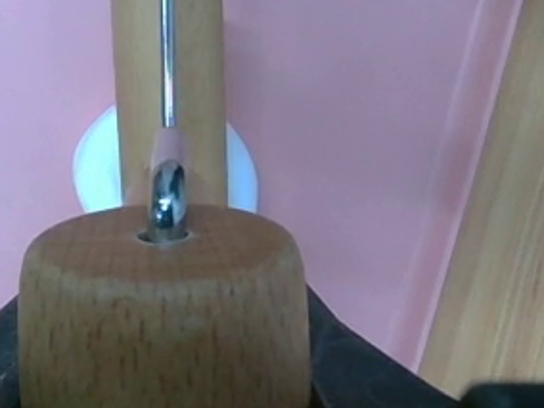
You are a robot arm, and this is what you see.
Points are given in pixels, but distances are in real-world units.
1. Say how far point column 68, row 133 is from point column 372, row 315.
About 12.1 cm, straight-line.
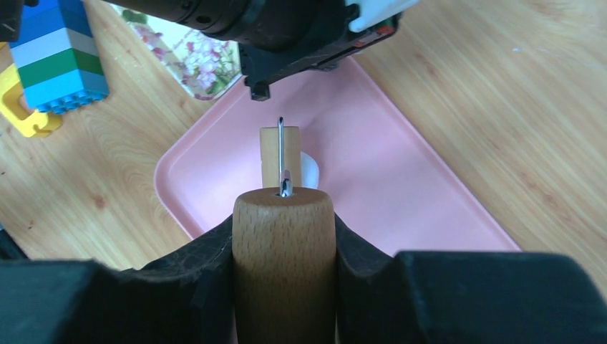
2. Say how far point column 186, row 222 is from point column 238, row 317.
About 22.5 cm, straight-line.
